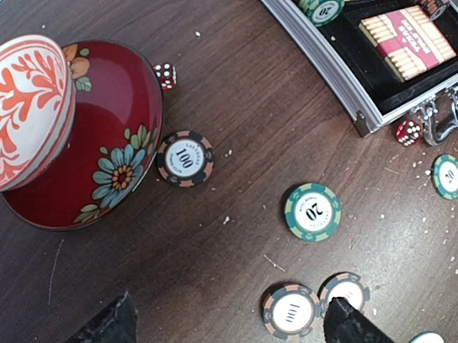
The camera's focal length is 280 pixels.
[request] how much sideways and how much vertical for the gripper to target the red die @ <409, 130>
Answer in centimetres.
[reply] right 14.1 / up 3.5
[request] What horizontal-and-vertical displacement aligns the gripper with the red saucer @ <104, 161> (centimetres)?
[reply] left 9.1 / up 1.1
[request] how much further does the gripper need to advance to be level with the red die @ <409, 130>
Answer in centimetres. Leave out the unit.
[reply] 12.3
[request] Would the gripper still be short of the red saucer after advancing 20 cm in the direction it points? (yes/no)
[reply] No.
